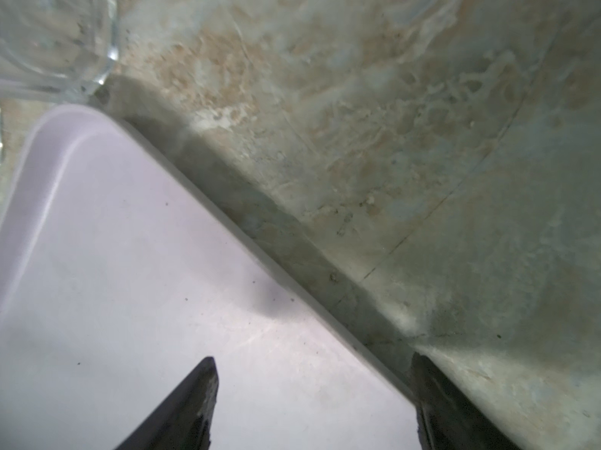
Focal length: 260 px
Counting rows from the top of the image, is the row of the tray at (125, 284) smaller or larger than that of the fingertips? Smaller.
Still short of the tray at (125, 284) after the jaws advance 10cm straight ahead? No.
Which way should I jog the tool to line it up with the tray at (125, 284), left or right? left
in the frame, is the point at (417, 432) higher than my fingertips No.
